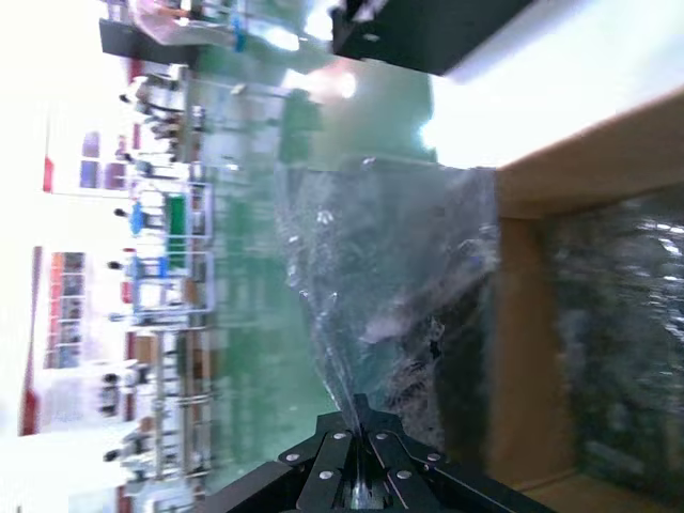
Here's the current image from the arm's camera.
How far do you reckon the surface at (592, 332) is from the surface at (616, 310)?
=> 2.8 cm
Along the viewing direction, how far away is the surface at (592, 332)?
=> 34.9 cm
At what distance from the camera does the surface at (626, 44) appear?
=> 34.8 cm
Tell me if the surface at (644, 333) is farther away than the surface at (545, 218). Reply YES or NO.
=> NO
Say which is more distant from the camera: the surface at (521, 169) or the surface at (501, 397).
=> the surface at (501, 397)
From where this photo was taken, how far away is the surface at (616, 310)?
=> 33.2 cm
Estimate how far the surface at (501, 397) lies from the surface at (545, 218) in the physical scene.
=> 16.6 cm
